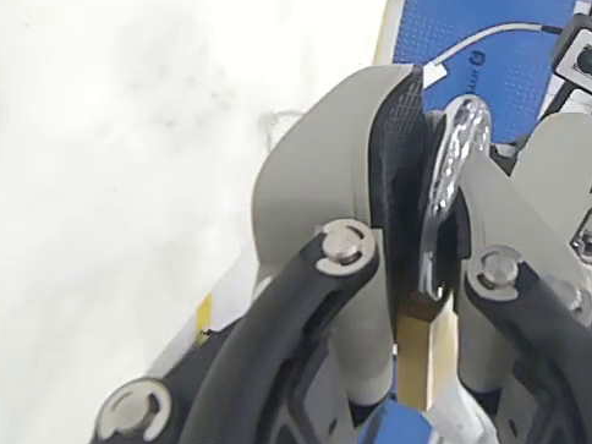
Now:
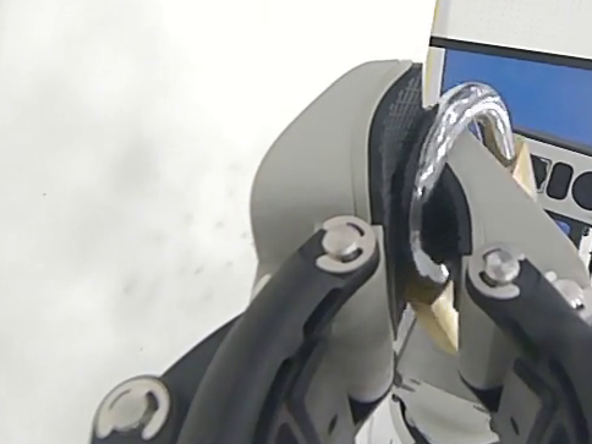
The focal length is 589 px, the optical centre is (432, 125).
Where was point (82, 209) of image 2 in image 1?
[62, 47]
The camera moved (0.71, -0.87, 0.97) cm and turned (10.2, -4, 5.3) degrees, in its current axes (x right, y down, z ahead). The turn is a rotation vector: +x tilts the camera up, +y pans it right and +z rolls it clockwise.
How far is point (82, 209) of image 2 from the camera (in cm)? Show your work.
In image 1: (62, 47)
Lens distortion: too large to triangulate
Depth ≈ 21.1 cm
